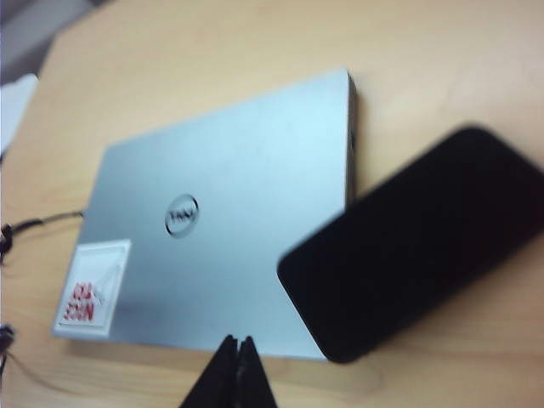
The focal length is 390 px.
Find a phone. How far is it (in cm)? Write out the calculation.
Position in the image: (416, 242)
Edges: (379, 185), (455, 294)
Apparent size = sqrt((455 - 379)^2 + (294 - 185)^2) = 133 px
True size: about 8.0 cm
Distance = focal length * true size / apparent size = 390 * 8.0 / 133 = 23.5 cm
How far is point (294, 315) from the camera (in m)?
0.26
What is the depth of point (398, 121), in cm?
29.6
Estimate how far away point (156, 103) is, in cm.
50.0
